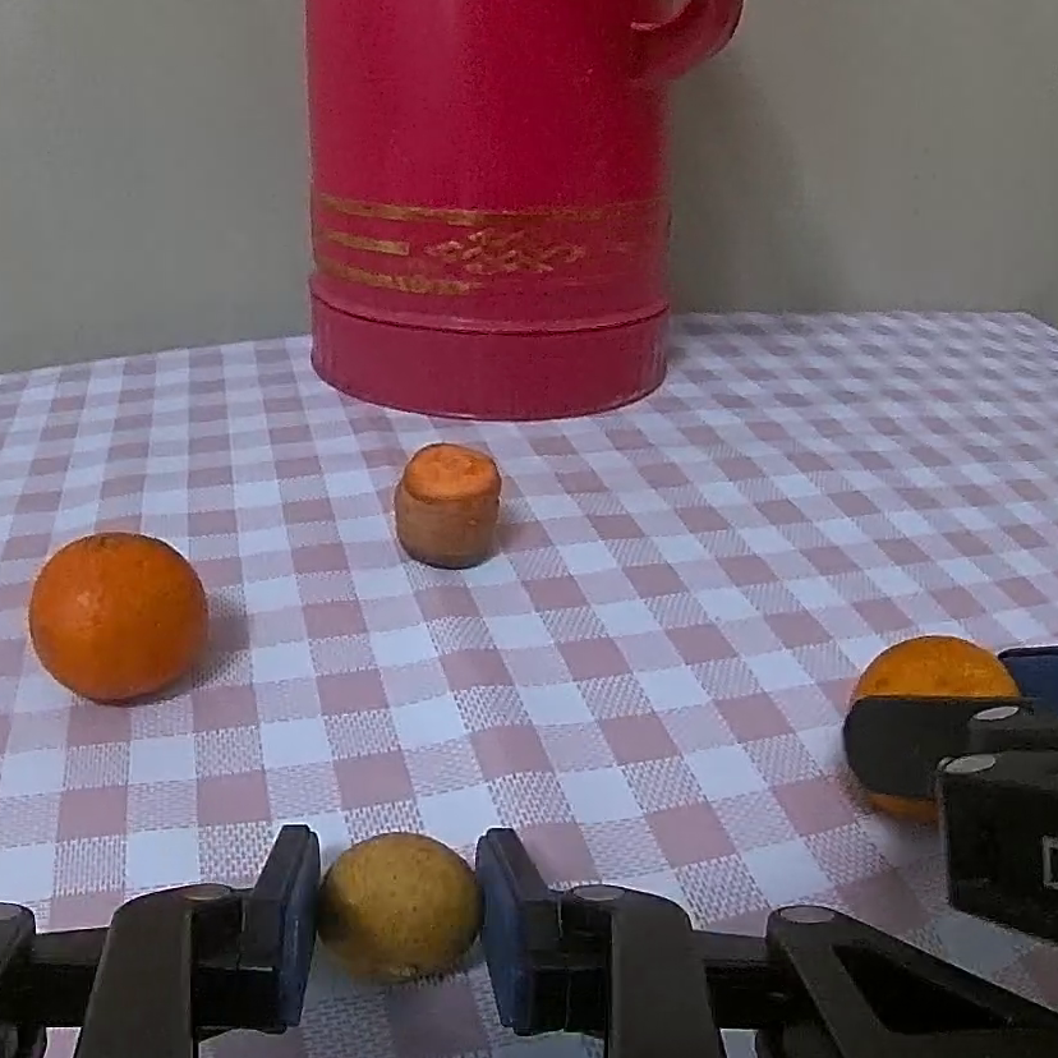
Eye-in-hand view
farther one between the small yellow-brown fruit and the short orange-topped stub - The short orange-topped stub.
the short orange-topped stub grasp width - 2.9cm.
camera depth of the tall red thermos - 28.5cm.
